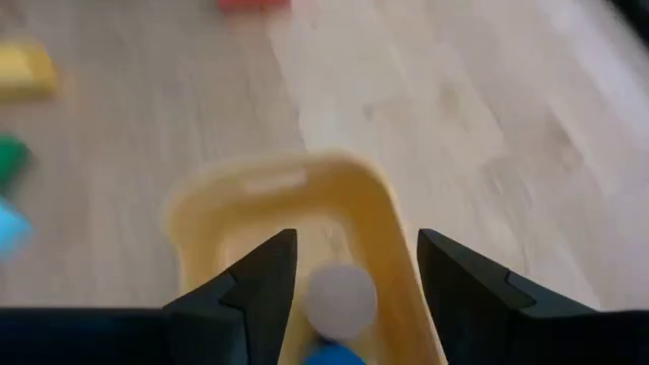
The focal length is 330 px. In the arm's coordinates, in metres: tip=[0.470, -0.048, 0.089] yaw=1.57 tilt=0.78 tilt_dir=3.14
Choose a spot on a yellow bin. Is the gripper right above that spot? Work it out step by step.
Yellow bin: pixel (295, 204)
Spot straight below the gripper: (352, 256)
Error right in the image ~ -0.028 m
Error up in the image ~ 0.038 m
Image right, in the arm's axes = (cos(yaw), sin(yaw)) = (cos(1.57), sin(1.57)) = (0.001, 1.000)
Image up, in the arm's axes = (-sin(yaw), cos(yaw)) = (-1.000, 0.001)
Move = error right * image right + error up * image up = -0.028 * (0.001, 1.000) + 0.038 * (-1.000, 0.001) = (-0.038, -0.028) m
Target = tip + move = (0.470, -0.048) + (-0.038, -0.028) = (0.432, -0.076) m
Distance to move = sqrt((-0.038)**2 + (-0.028)**2) = 0.047 m
Lined up (within 0.02 m)? 0.047 >= 0.02, so no
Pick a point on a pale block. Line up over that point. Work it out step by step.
Pale block: pixel (340, 295)
Spot straight below the gripper: (352, 256)
Error right in the image ~ -0.005 m
Error up in the image ~ -0.016 m
Image right, in the arm's axes = (cos(yaw), sin(yaw)) = (cos(1.57), sin(1.57)) = (0.001, 1.000)
Image up, in the arm's axes = (-sin(yaw), cos(yaw)) = (-1.000, 0.001)
Move = error right * image right + error up * image up = -0.005 * (0.001, 1.000) + (-0.016) * (-1.000, 0.001) = (0.016, -0.005) m
Target = tip + move = (0.470, -0.048) + (0.016, -0.005) = (0.486, -0.053) m
Distance to move = sqrt(0.016**2 + (-0.005)**2) = 0.017 m
Lined up before the move (within 0.02 m)? 0.017 < 0.02, so yes
